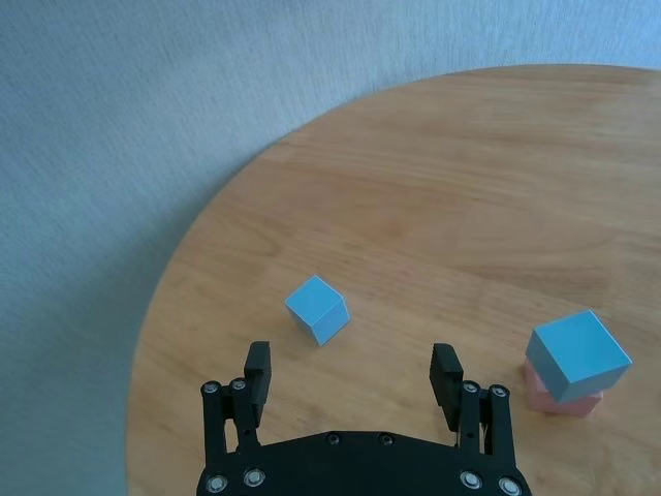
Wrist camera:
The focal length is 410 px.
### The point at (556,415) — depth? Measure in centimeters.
Around 22.8 centimeters.

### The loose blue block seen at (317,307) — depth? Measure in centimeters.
Around 27.4 centimeters.

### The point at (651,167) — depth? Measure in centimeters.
Around 32.5 centimeters.

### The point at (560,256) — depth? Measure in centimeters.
Around 29.3 centimeters.

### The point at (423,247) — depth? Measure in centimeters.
Around 32.5 centimeters.

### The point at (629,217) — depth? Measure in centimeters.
Around 30.1 centimeters.

